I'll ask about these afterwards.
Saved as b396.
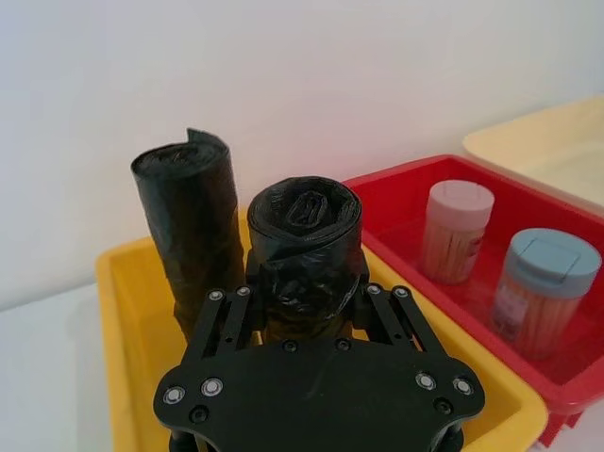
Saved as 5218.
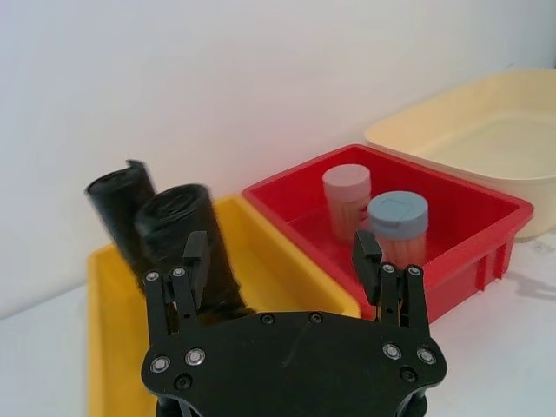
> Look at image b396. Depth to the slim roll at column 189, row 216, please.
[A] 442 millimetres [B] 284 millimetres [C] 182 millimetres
C
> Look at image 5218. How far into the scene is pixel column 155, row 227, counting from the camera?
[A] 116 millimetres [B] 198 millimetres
B
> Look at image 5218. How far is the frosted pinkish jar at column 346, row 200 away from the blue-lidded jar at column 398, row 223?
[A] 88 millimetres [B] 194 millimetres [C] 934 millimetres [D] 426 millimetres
A
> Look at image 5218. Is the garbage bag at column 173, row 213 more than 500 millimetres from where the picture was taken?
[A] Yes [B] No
B
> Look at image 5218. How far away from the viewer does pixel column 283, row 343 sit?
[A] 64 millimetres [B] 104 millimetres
B
